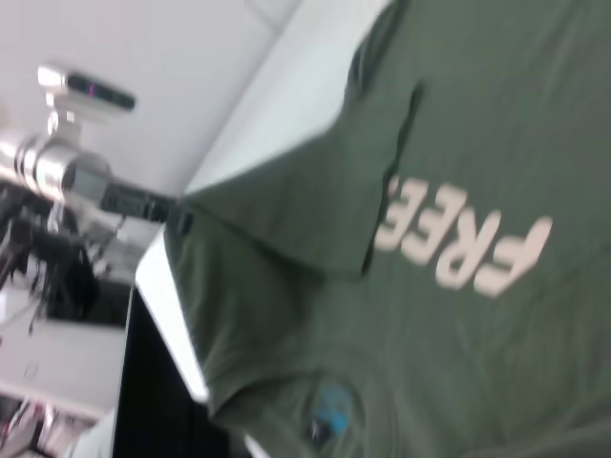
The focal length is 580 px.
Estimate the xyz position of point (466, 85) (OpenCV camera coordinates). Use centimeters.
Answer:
(12.3, -11.6, 46.0)

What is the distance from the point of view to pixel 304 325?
0.47m

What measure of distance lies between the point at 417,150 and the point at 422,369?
193 millimetres

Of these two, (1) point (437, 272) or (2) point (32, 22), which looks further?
(2) point (32, 22)

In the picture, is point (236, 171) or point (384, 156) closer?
point (384, 156)

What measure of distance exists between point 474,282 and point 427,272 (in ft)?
0.14

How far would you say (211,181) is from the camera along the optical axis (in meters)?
0.85

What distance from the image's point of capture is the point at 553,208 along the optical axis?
1.105 feet

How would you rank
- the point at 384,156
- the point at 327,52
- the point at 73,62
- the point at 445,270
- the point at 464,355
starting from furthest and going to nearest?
the point at 73,62 > the point at 327,52 > the point at 384,156 > the point at 445,270 > the point at 464,355

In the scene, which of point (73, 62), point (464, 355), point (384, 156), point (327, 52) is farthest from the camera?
point (73, 62)

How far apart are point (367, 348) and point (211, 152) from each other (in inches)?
23.56

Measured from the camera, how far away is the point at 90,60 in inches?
33.33

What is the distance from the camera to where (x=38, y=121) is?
839mm

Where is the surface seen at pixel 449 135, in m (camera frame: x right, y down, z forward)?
(0.107, -0.074, 0.448)

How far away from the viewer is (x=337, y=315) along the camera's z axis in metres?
0.45

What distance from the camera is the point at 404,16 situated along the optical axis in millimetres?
604

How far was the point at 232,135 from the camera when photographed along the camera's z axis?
0.88 meters

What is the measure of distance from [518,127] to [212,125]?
629mm

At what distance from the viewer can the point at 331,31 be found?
0.77 m

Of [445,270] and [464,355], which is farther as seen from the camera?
[445,270]

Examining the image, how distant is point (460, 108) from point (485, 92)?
23mm

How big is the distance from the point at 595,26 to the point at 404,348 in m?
0.24

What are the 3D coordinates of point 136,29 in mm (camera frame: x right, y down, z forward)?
(-257, -298, 858)
